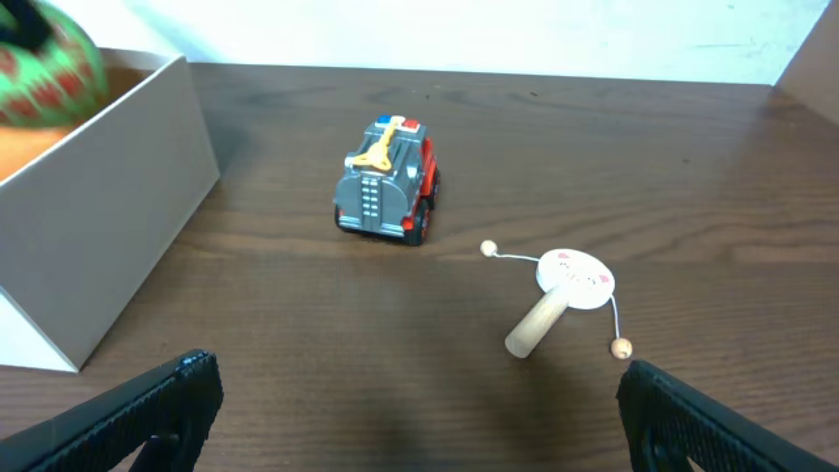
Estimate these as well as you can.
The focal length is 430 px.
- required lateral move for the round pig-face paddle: right
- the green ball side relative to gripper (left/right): left
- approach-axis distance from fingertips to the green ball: 16.9 cm
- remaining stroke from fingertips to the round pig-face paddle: 16.4 cm
